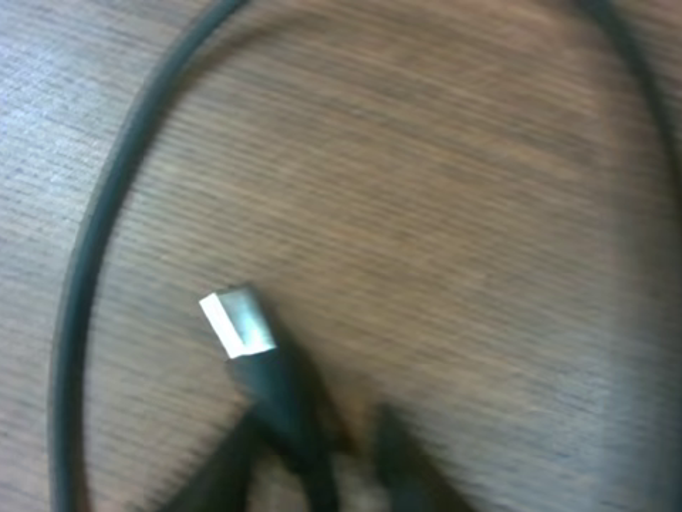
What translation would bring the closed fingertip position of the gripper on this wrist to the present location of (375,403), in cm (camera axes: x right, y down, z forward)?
(1.2, -0.3, 0.4)

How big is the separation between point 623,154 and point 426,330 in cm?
5.6

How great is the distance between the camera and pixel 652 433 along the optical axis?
101 mm

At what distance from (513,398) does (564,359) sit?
14 mm

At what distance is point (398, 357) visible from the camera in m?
0.099

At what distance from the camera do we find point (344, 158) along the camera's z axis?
0.098 m

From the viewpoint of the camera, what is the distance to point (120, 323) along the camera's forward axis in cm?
9.7

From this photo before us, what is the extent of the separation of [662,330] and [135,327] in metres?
0.113

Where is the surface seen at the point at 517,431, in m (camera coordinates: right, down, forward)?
(0.038, 0.038, 0.100)

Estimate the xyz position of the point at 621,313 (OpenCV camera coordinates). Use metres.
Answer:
(0.059, 0.012, 0.100)

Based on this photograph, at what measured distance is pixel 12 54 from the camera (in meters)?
0.095

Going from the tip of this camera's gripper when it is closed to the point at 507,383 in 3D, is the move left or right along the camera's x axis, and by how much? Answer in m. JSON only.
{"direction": "right", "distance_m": 0.040}

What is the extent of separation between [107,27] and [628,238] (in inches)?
4.72

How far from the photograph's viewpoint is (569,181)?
99 mm

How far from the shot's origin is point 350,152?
9.8 cm

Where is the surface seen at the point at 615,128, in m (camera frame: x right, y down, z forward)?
(0.058, -0.027, 0.099)

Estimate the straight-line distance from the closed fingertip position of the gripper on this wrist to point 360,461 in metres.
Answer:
0.013

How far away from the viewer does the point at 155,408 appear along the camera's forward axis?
9.8 centimetres

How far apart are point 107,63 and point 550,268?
10.4 cm

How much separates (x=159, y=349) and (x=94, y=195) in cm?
3.6

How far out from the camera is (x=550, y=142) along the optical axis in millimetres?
99
